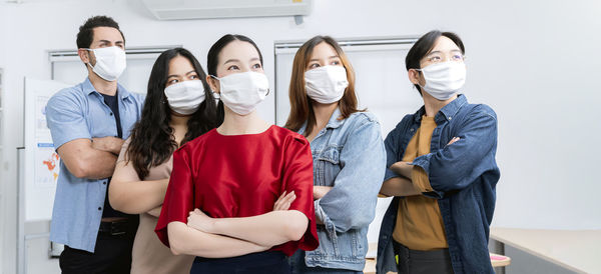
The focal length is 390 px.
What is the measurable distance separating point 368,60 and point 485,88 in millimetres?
1167

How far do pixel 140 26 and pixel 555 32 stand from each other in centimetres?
411

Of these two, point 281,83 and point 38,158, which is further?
point 281,83

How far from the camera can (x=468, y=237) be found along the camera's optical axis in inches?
56.8

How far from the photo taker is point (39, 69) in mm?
4137

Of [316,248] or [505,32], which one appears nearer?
[316,248]

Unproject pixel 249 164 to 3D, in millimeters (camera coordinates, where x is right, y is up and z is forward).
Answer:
(-148, -81, 1136)

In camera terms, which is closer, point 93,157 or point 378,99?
point 93,157

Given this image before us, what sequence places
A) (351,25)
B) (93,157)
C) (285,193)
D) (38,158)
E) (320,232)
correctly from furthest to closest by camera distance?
1. (351,25)
2. (38,158)
3. (93,157)
4. (320,232)
5. (285,193)

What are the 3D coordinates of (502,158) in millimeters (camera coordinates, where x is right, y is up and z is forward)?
(1953, -208, 3746)

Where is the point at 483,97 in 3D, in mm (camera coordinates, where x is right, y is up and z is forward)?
(1778, 385, 3766)

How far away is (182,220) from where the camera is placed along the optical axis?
108 cm

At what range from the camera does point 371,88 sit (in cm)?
402

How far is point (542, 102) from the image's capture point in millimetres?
3725

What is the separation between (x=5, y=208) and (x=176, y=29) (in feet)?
8.17

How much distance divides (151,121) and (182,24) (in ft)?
8.88

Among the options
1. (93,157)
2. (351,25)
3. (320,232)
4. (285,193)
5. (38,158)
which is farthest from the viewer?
(351,25)

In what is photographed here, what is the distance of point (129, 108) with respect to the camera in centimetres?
193

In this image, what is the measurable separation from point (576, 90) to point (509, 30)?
2.78ft

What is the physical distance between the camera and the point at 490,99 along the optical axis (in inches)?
148

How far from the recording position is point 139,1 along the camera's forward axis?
397 cm

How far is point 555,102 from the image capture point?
12.2ft

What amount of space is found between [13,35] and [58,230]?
3.42 m
